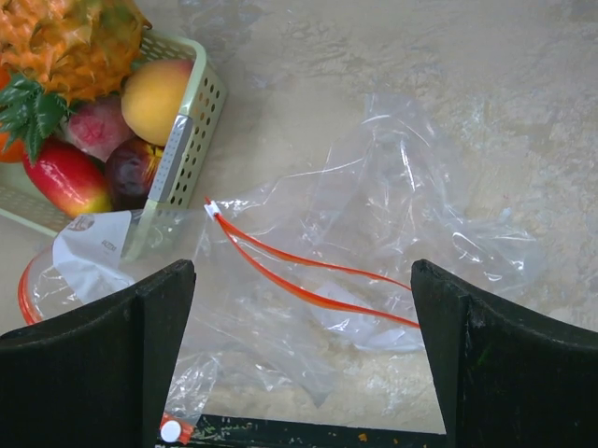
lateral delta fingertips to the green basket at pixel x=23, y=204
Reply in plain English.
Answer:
Roughly 30.1 centimetres to the left.
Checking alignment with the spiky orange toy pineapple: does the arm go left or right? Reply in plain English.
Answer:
Left, as far as I can tell.
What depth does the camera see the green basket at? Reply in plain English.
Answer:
About 39.0 centimetres.
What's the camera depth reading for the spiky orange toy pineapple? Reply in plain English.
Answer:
It's roughly 26.8 centimetres from the lens.
